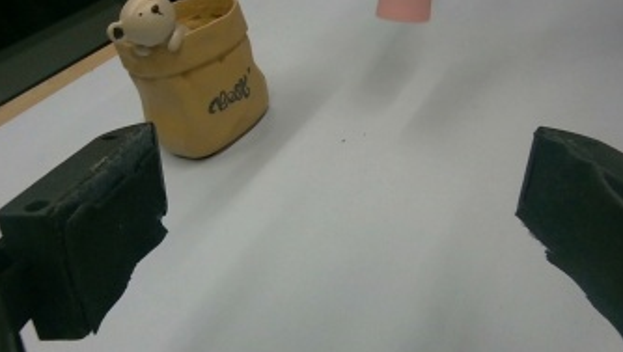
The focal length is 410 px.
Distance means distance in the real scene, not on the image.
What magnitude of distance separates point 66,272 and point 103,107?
0.316 m

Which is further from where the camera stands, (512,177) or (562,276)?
(512,177)

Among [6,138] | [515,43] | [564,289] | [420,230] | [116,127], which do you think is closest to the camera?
[564,289]

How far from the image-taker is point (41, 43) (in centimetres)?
152.5

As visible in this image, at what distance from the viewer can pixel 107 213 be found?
7.5cm

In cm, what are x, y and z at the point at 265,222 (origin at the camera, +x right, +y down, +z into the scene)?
(-2.4, 2.4, 21.2)

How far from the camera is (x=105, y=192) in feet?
0.245

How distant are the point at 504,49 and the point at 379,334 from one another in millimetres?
230

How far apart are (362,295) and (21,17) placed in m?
1.819

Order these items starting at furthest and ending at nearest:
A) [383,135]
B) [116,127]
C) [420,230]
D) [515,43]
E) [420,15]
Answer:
[116,127]
[515,43]
[383,135]
[420,15]
[420,230]

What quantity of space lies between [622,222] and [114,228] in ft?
0.298

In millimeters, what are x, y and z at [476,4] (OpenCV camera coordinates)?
(146, -151, 349)

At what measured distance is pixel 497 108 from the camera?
0.793 feet

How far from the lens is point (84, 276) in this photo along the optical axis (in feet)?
0.226

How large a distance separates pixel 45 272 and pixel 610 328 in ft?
0.566

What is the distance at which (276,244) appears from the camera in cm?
19.9

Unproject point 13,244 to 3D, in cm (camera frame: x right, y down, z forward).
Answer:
(-4.7, 1.1, 6.4)

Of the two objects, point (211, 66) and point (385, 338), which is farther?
point (211, 66)

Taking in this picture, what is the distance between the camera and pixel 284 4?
0.439 m

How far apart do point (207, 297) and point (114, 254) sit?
116 millimetres

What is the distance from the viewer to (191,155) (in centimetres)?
25.5

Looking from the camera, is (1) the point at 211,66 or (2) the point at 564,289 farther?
(1) the point at 211,66

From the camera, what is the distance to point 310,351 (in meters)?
0.159
